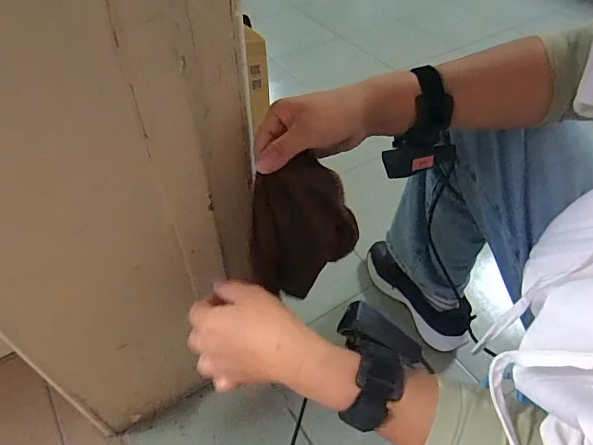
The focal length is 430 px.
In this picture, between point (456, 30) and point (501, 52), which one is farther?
point (456, 30)

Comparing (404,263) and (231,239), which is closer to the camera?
(231,239)

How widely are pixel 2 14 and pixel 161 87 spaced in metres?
0.109

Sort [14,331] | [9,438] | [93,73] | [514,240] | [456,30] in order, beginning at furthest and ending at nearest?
[456,30]
[9,438]
[514,240]
[14,331]
[93,73]

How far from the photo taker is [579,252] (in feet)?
0.996

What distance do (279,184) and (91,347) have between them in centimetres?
30.4

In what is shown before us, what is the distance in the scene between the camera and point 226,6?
1.075 ft

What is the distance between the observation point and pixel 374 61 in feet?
5.507

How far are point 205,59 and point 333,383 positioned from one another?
0.884 feet

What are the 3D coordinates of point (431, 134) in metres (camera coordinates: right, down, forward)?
(0.130, -0.086, 0.416)

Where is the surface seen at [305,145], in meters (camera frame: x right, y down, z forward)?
(0.008, -0.066, 0.368)

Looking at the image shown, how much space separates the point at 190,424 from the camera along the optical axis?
694 millimetres

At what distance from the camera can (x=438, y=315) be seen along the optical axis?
752mm

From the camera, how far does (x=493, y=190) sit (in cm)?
50.2

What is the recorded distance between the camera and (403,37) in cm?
168.4

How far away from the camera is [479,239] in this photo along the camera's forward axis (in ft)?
2.047

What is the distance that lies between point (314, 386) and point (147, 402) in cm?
42.7

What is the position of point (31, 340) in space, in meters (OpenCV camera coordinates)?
(-0.269, 0.119, 0.436)

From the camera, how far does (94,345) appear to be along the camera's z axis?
19.49 inches

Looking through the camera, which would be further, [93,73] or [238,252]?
[238,252]

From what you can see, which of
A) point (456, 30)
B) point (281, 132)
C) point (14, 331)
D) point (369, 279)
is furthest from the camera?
point (456, 30)

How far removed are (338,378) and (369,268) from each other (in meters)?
0.603

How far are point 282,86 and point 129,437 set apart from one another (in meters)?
1.211
